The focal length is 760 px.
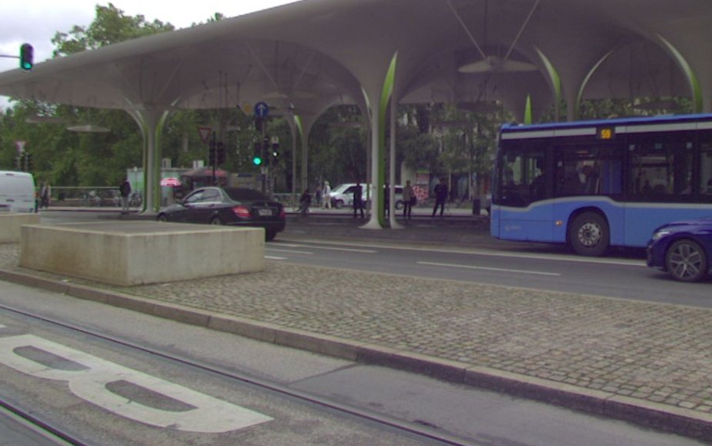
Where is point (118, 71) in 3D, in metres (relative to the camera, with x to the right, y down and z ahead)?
(-9.88, -6.25, 33.44)

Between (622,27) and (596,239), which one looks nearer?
(596,239)

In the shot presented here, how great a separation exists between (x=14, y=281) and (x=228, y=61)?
2517 cm

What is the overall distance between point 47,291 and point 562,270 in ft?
25.6

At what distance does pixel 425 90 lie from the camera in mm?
41618

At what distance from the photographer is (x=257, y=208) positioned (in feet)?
63.7

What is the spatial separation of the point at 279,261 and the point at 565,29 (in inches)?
559

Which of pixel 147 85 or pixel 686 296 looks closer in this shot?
pixel 686 296

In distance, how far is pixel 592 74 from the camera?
2468 centimetres

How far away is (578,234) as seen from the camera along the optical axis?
15.8 m

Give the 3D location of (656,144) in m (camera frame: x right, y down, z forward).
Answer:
(5.95, -1.49, 14.45)

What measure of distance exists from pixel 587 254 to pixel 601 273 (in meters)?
3.66

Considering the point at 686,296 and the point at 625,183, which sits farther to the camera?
the point at 625,183

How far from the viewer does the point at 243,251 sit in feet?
36.7

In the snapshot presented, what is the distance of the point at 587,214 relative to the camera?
51.4 ft

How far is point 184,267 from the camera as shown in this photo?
34.9ft

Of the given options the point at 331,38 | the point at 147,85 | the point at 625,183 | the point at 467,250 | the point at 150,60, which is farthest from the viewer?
the point at 147,85

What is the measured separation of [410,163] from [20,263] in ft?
188

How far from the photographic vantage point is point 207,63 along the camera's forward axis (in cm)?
3560

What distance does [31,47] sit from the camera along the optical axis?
28559 mm

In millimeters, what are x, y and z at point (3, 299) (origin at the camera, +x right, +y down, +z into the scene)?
(-4320, 894, 10264)

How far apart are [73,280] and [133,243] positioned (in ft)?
4.32

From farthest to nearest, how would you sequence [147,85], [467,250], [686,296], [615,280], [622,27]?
[147,85], [622,27], [467,250], [615,280], [686,296]
